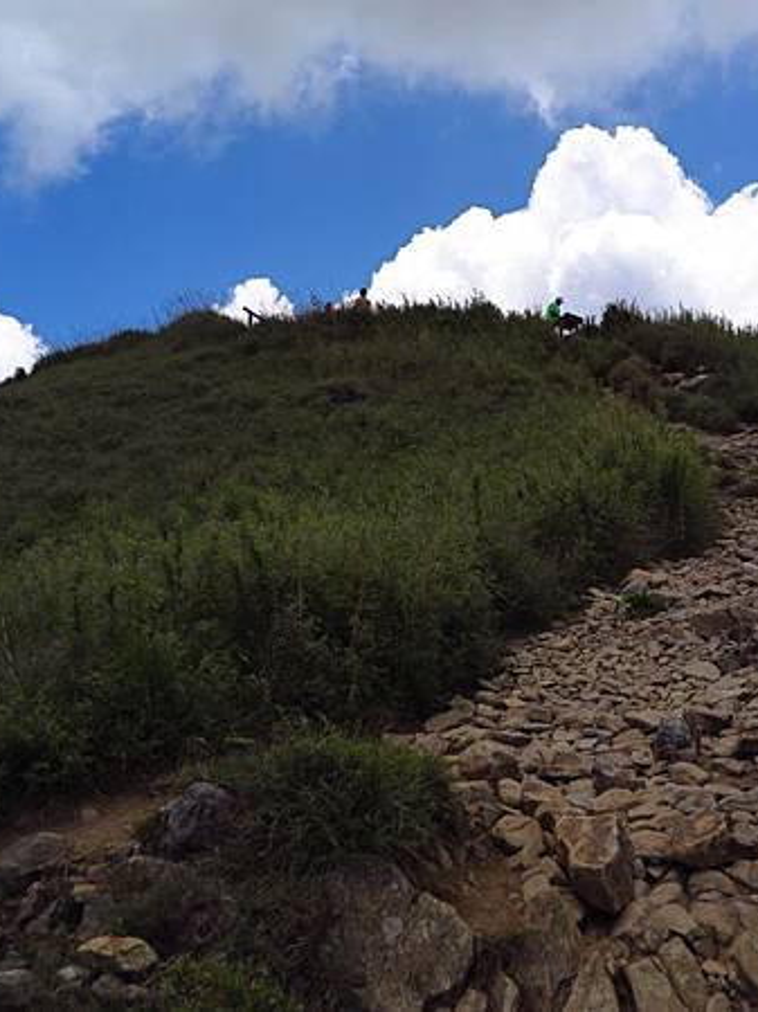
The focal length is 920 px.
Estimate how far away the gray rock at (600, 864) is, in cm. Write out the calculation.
Edge pixels: (603, 813), (603, 915)
Actual size ≈ 31.9 cm
Size in pixels = 915 − 813 = 102 px
Depth = focal length × actual size ÷ size in pixels = 920 × 31.9 ÷ 102 = 287.7 cm
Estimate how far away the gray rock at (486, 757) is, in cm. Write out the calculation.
Edge pixels: (454, 760), (518, 759)
Actual size ≈ 26.2 cm
Size in pixels = √((518 − 454)² + (760 − 759)²) = 64 px
Depth = focal length × actual size ÷ size in pixels = 920 × 26.2 ÷ 64 = 376.6 cm
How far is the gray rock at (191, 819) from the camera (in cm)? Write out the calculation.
Edge pixels: (194, 782), (194, 853)
Actual size ≈ 23.6 cm
Size in pixels = 853 − 782 = 71 px
Depth = focal length × actual size ÷ size in pixels = 920 × 23.6 ÷ 71 = 305.8 cm
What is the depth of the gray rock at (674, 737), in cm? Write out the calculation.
Edge pixels: (673, 714), (673, 761)
Actual size ≈ 20.3 cm
Size in pixels = 761 − 714 = 47 px
Depth = focal length × actual size ÷ size in pixels = 920 × 20.3 ÷ 47 = 397.4 cm
